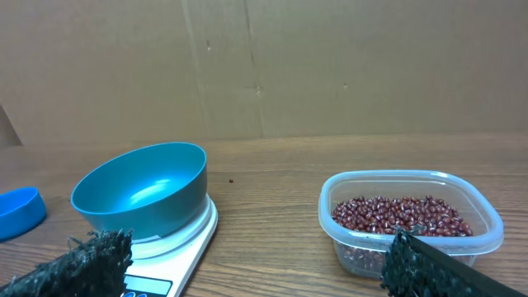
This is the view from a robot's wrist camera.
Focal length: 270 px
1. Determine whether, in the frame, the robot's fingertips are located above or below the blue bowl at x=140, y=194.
below
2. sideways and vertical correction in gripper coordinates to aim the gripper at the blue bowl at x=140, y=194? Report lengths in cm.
18.5 left and 16.1 down
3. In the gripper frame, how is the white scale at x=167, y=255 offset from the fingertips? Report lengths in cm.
11.2 left, 17.5 down and 16.0 forward
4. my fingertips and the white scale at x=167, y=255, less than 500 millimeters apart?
yes
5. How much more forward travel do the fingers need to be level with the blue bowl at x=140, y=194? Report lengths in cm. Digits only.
26.4
